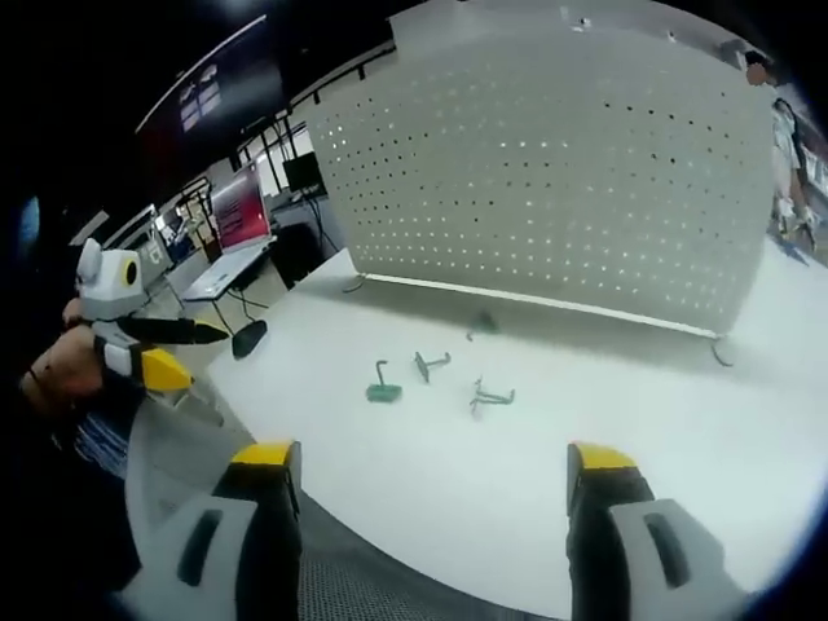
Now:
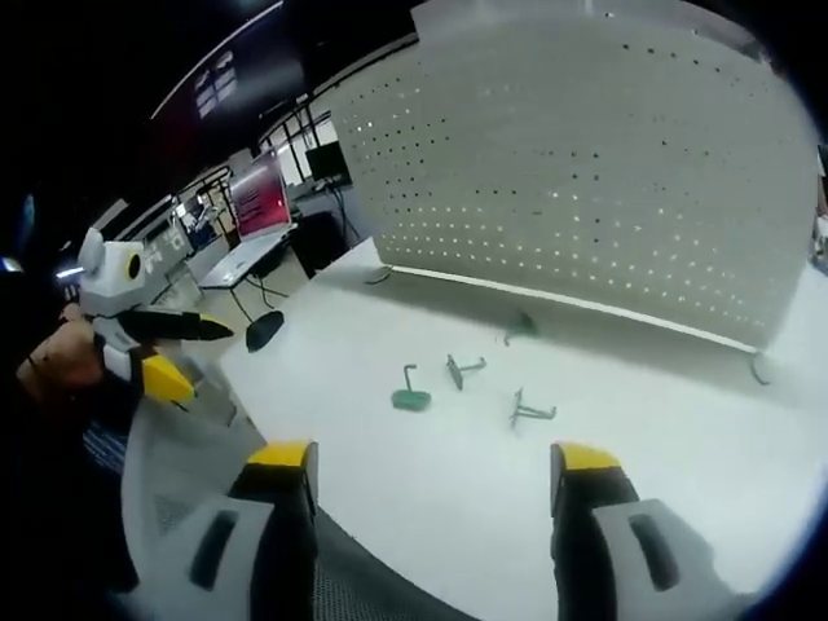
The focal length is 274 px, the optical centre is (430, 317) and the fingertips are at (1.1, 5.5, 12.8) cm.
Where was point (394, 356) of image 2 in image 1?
[367, 356]
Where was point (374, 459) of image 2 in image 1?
[351, 448]
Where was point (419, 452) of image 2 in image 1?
[391, 438]
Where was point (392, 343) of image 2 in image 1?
[367, 345]
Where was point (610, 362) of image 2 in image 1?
[570, 353]
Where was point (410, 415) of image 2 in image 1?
[383, 407]
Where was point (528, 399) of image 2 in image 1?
[487, 386]
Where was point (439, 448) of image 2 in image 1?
[408, 434]
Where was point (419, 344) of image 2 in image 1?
[390, 345]
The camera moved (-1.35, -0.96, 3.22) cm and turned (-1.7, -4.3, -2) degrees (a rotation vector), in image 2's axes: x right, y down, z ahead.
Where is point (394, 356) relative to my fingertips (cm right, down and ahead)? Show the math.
In image 1: (367, 356)
Lens distortion: too large to triangulate
Depth by eye ≈ 35.3 cm
Right of the camera ≈ -4.7 cm
Down from the camera ≈ 5.2 cm
From the fingertips = (right, down, depth) - fingertips = (-4.7, 5.2, 35.3) - (1.1, 5.5, 12.8) = (-5.8, -0.3, 22.5) cm
If I closed now, would that point be between the fingertips? no
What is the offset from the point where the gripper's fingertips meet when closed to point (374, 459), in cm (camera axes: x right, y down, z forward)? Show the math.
In image 1: (351, 448)
Lens distortion: large, but it has little effect on this depth
Corrected for the turn = (351, 448) rotated by (1.7, 4.3, 2) degrees = (370, 433)
Disparity in y = 433 - 459 = -26 px
Pixels from centre = 433 - 317 = 116 px
Depth = (focal length × move down - pixels from centre × move ahead) / disparity = (274 × (-0.96) - 116 × 3.22) / (-26) = (-263.04 - 373.52) / (-26) = -636.56 / (-26) = 24.5 cm
Right of the camera ≈ -5.6 cm
Down from the camera ≈ 14.4 cm
From the fingertips = (right, down, depth) - fingertips = (-5.6, 14.4, 24.5) - (1.1, 5.5, 12.8) = (-6.7, 8.9, 11.7) cm
If I closed now, would that point be between the fingertips? no
